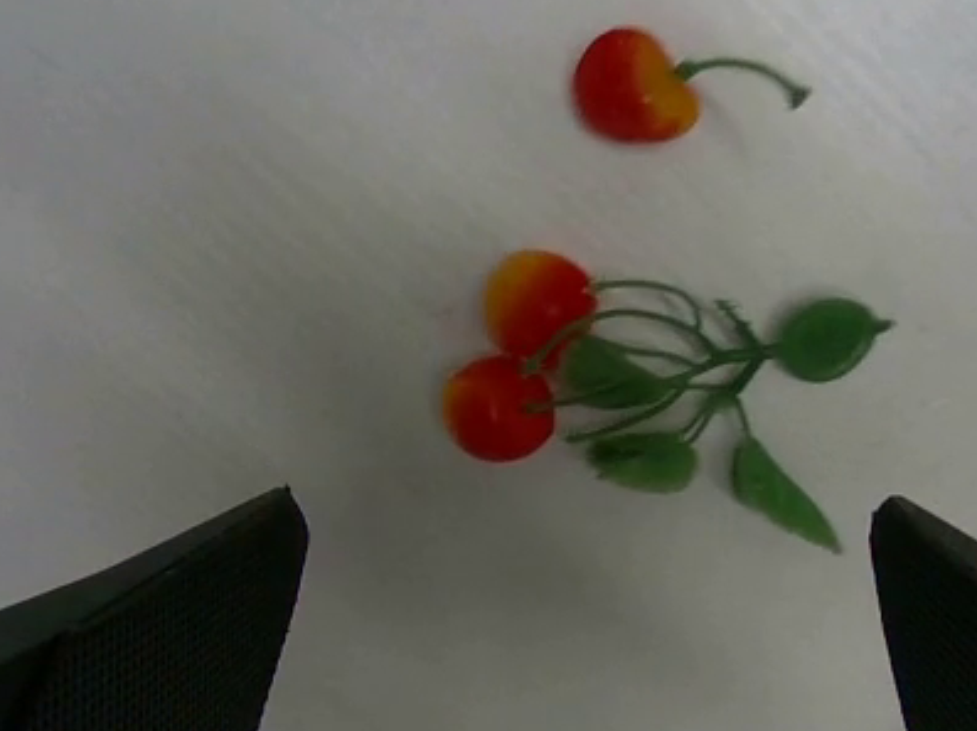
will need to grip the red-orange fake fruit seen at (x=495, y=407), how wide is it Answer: 2.4 centimeters, roughly.
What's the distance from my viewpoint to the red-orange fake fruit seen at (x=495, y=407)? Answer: Depth: 20.9 centimeters.
